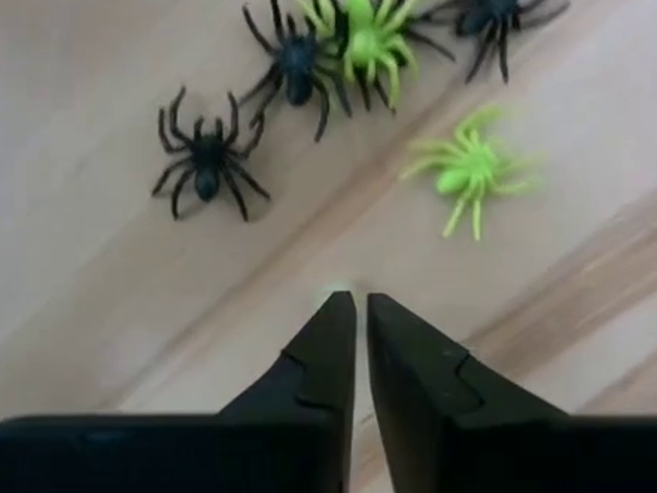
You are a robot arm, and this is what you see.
From where the fingers are now, what move reaches the black spider located at [212, 163]? Give all three directions. Report lengths in inches. Answer: 1.4 inches to the left, 1.2 inches up, 0.7 inches forward
From where the fingers are now, what move reaches the green spider located at [473, 166]? Give all three directions. Report lengths in inches. Answer: 1.1 inches to the right, 1.1 inches up, 0.9 inches forward
